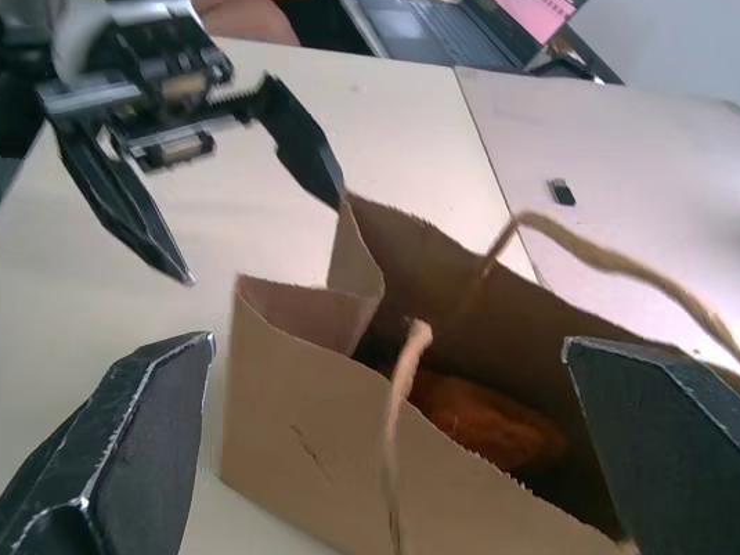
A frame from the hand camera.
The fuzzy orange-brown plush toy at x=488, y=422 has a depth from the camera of 8.6 in.
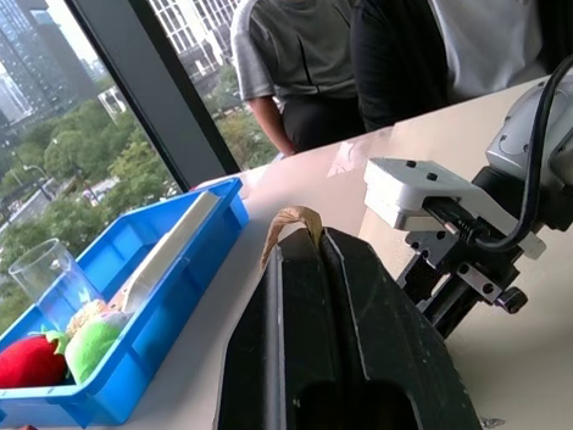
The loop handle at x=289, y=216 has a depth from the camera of 4.5 in.
